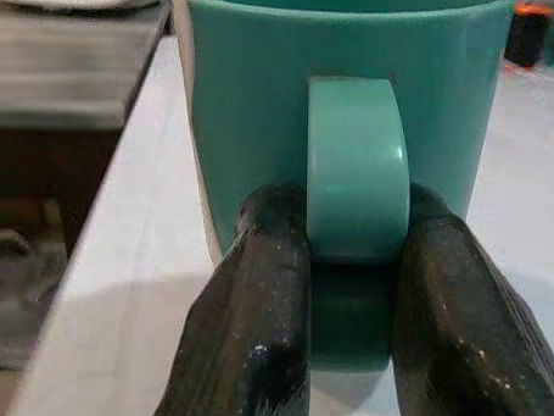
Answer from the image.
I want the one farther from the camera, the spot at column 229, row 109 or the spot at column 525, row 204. I'd go with the spot at column 525, row 204.
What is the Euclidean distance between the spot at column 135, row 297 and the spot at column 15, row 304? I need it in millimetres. Roughly 773 mm.
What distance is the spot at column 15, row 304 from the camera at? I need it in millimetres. Around 863 mm.
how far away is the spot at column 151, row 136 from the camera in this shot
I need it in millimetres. The depth is 361 mm.
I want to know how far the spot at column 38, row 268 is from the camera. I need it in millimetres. 929 mm or so.
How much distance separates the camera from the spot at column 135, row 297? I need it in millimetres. Looks like 203 mm.
